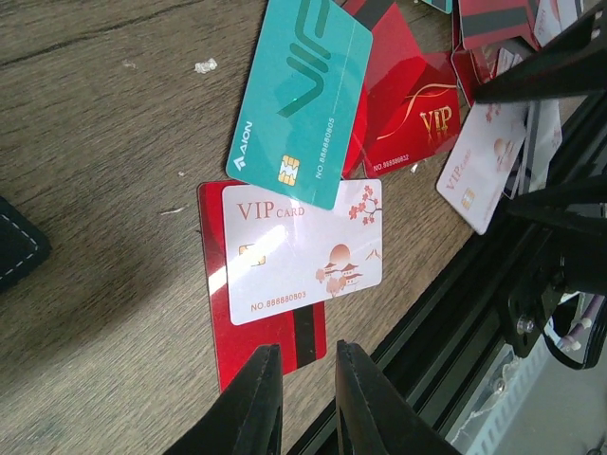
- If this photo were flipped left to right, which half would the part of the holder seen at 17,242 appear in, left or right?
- right
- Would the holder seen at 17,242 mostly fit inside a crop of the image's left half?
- yes
